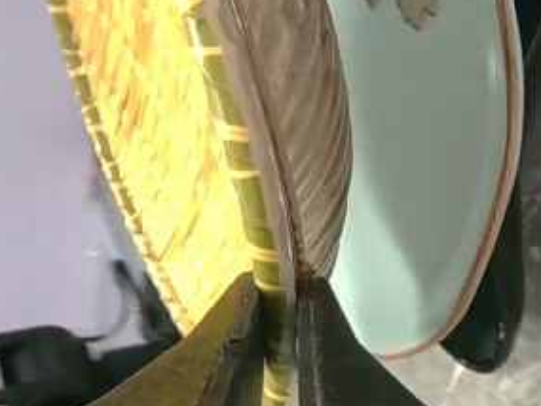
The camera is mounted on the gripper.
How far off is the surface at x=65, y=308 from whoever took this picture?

94 centimetres

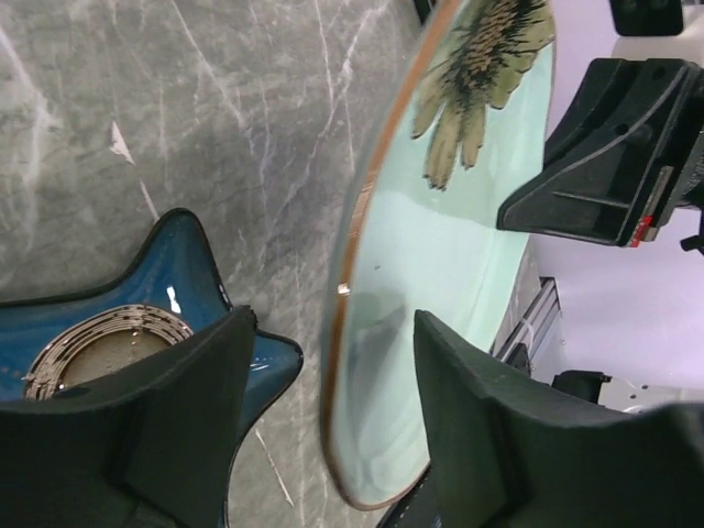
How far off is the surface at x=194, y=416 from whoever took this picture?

9 centimetres

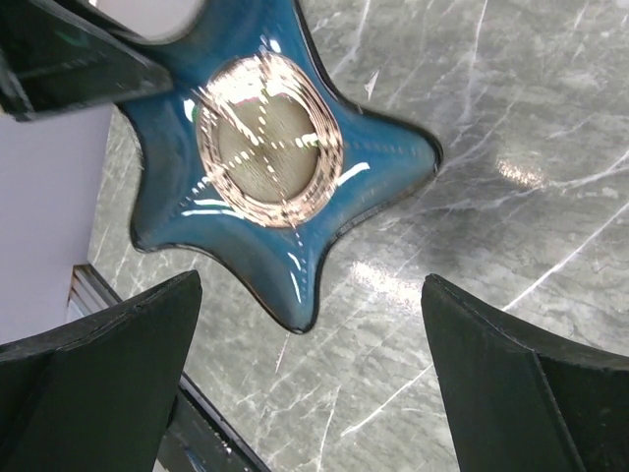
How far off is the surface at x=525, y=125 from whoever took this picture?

27 centimetres

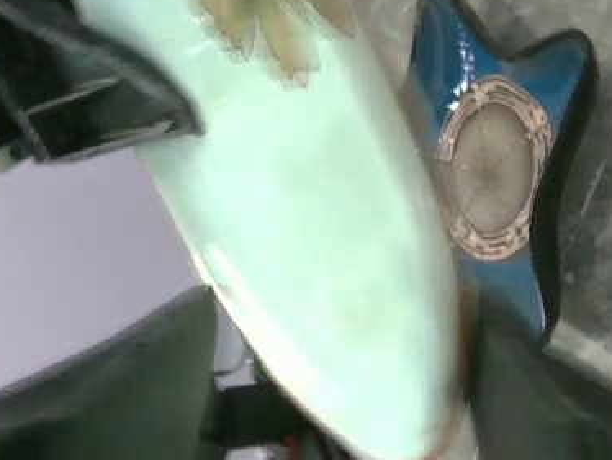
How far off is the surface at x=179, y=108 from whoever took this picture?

23 centimetres

